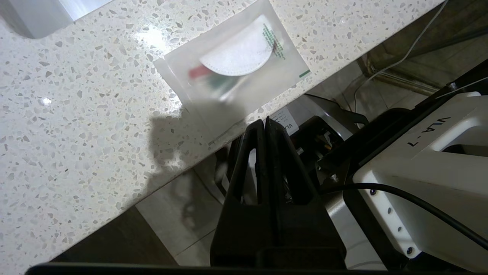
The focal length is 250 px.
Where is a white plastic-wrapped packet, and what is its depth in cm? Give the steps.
Pixel: (231, 70)
Edge pixels: (181, 102), (289, 38)
Span in the image = √((289 − 181)² + (102 − 38)²) = 126 px
Physical span ≈ 9.5 cm
Depth = focal length × physical span / span in the image = 250 × 9.5 / 126 = 18.8 cm
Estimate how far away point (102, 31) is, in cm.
17.1
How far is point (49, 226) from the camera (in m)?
0.17
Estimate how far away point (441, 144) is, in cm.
27.2
